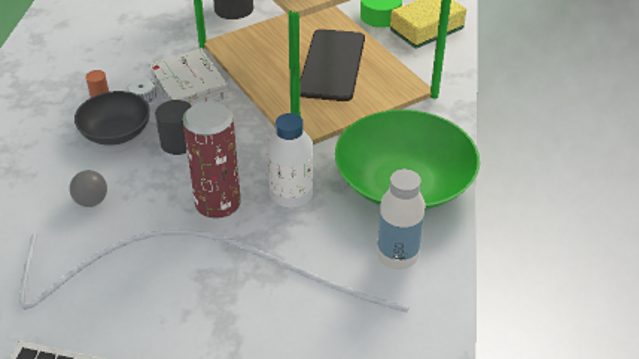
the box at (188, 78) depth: 1.083 meters
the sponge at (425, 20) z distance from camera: 1.165 meters
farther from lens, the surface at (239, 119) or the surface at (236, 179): the surface at (239, 119)
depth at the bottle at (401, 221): 0.831 meters
